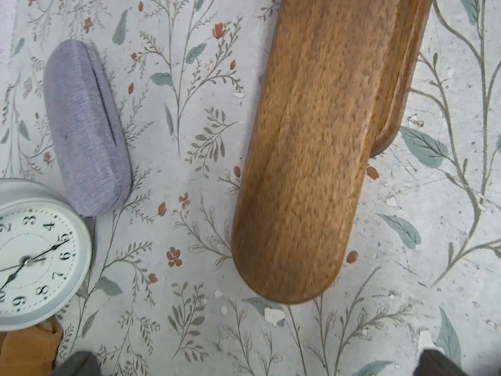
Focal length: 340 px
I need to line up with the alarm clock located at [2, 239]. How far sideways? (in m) Left by 0.195m
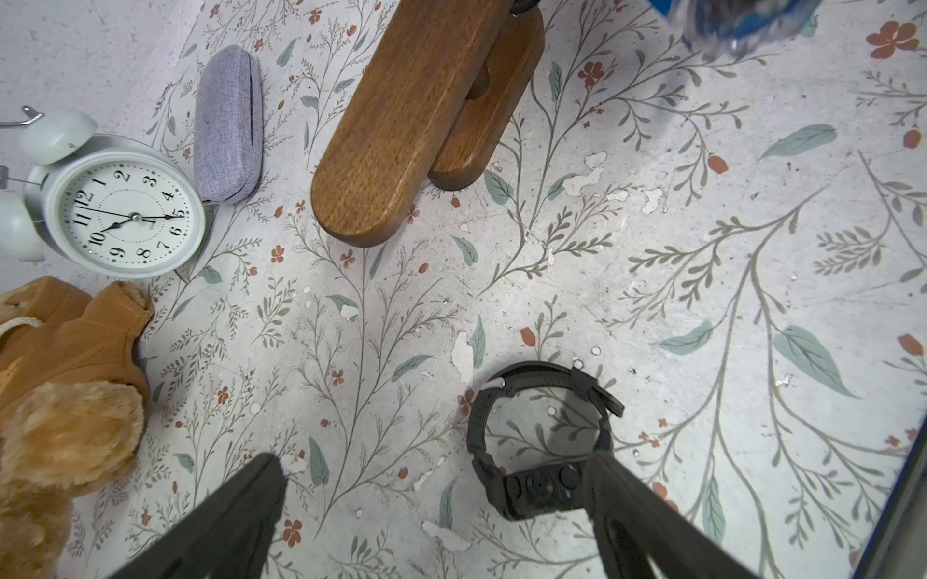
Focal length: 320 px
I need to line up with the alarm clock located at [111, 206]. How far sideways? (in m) Left by 0.262m
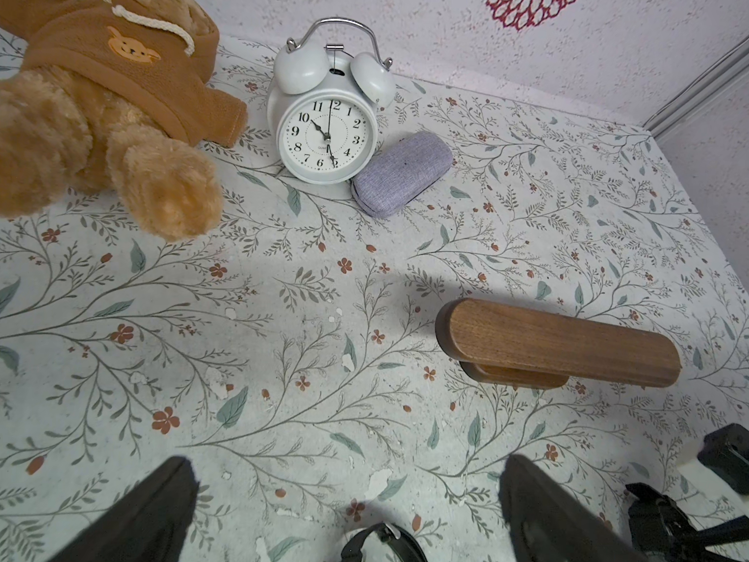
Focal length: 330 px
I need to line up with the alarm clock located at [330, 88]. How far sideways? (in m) Left by 0.021m
